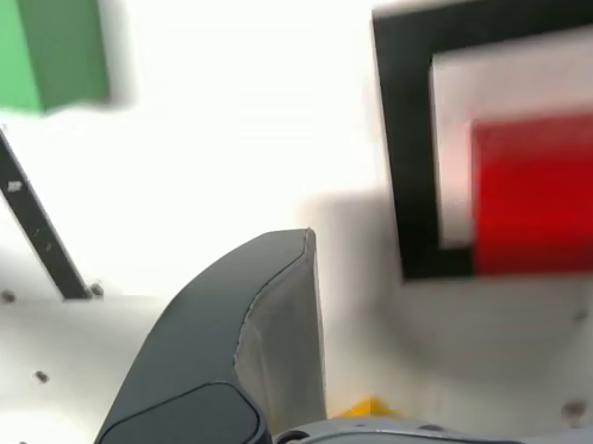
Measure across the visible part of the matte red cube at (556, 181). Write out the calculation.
Actual size ≈ 4.9 cm
Opposite edges: (555, 117), (559, 272)
Apparent size = sqrt((559 - 555)^2 + (272 - 117)^2) = 155 px
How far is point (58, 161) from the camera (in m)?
0.210
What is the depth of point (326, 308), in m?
0.223
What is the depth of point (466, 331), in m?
0.212
